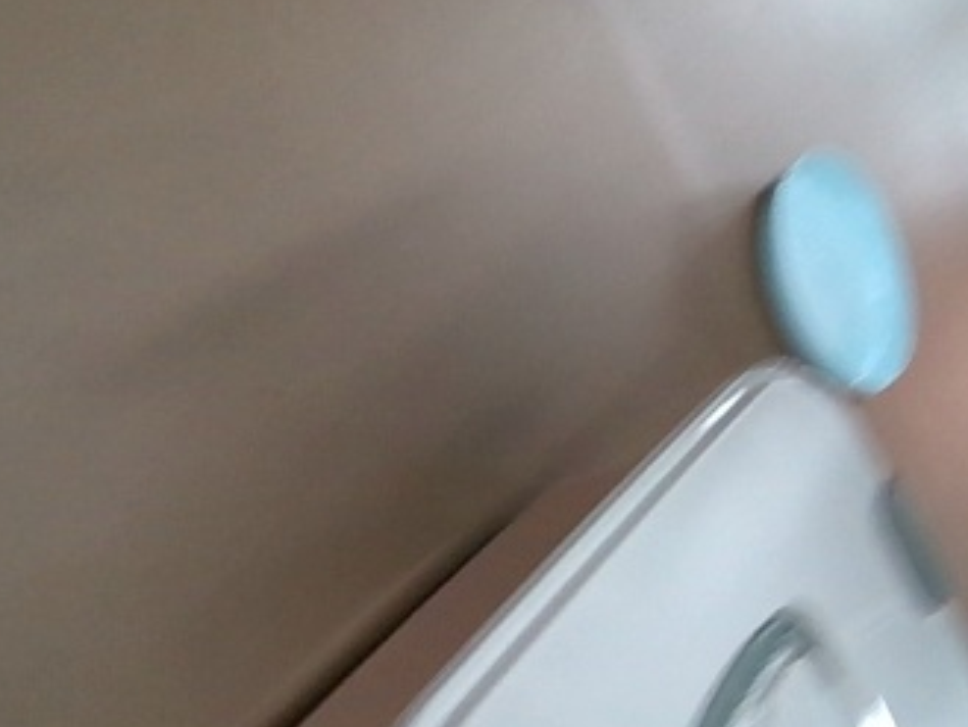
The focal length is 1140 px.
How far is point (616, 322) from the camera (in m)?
0.67
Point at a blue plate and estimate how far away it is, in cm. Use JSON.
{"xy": [837, 266], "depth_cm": 85.8}
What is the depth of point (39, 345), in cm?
41.5
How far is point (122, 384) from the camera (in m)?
0.43
